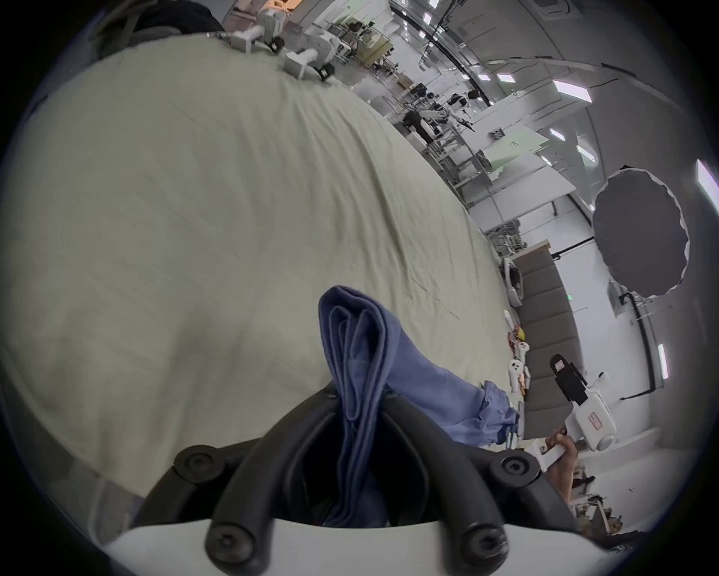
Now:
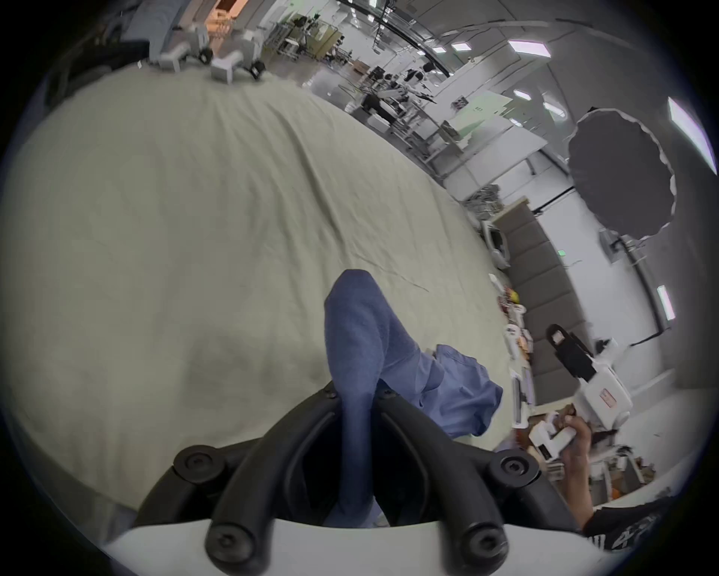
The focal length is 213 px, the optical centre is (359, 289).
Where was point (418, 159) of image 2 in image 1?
[449, 184]
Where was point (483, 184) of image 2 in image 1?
[507, 219]
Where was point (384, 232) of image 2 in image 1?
[432, 261]
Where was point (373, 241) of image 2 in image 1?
[425, 268]
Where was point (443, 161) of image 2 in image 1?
[472, 189]
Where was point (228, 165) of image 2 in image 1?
[314, 170]
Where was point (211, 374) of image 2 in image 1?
[299, 372]
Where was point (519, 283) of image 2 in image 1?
[527, 322]
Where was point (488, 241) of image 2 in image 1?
[507, 278]
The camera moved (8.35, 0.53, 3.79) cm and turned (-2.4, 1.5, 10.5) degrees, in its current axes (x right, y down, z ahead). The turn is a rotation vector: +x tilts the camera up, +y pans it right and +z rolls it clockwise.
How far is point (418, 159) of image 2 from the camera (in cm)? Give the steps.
In image 1: (449, 184)
Lens distortion: too large to triangulate
Estimated depth ~ 323.7 cm
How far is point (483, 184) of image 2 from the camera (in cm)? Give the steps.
In image 1: (507, 219)
Lens distortion: too large to triangulate
Estimated depth ~ 232.3 cm
